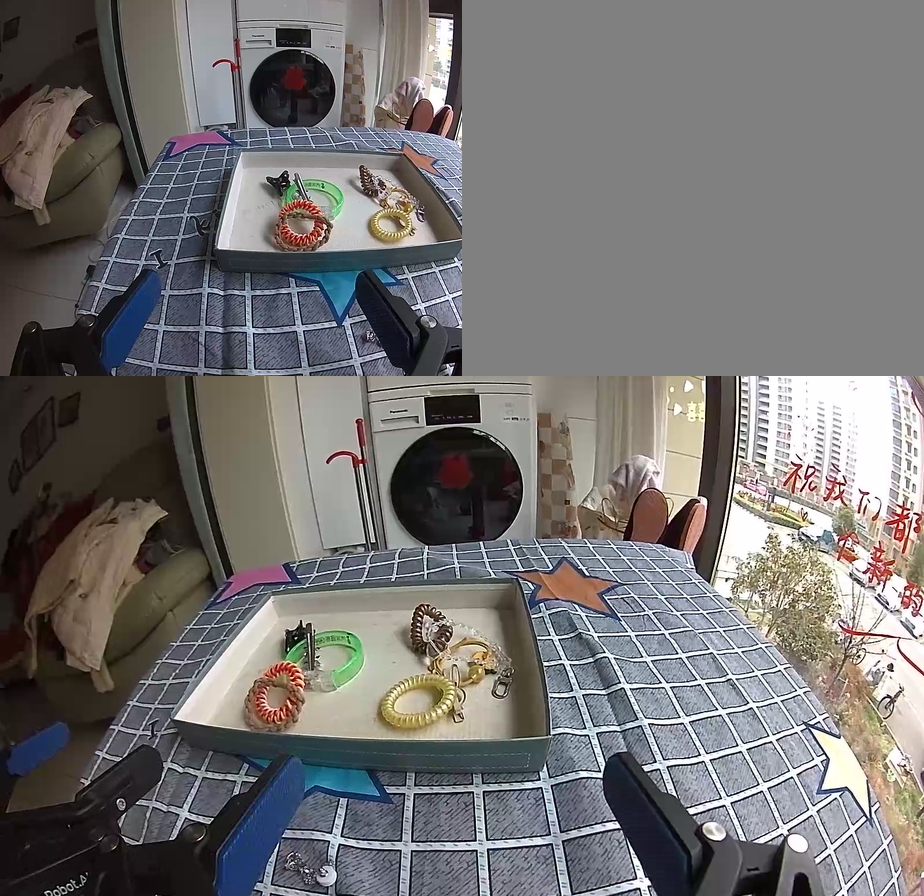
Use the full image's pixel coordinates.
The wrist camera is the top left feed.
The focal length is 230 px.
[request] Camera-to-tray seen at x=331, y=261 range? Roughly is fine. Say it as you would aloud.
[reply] one hundred ninety-five millimetres
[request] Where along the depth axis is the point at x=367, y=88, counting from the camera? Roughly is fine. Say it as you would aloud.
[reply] one thousand two hundred fifty-two millimetres
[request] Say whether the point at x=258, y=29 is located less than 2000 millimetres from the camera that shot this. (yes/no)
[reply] yes
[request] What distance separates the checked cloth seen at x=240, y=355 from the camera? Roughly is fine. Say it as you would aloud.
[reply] one hundred fifty-four millimetres
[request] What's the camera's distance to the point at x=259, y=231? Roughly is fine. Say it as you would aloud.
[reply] two hundred sixty-six millimetres
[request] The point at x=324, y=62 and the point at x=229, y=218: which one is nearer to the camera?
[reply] the point at x=229, y=218
